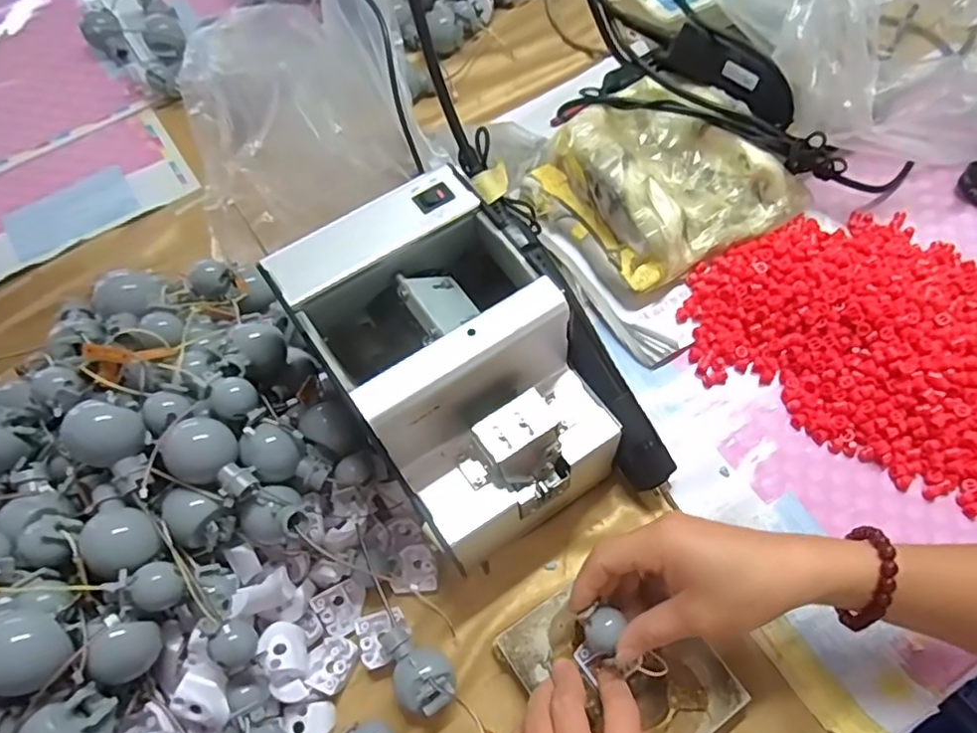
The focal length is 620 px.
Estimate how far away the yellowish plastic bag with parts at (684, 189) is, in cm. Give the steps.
Edge pixels: (527, 187), (807, 205)
Real span: about 21.7 cm
Apparent span = sqrt((807 - 527)^2 + (205 - 187)^2) = 281 px
Distance = focal length * real span / apparent span = 620 * 21.7 / 281 = 47.9 cm
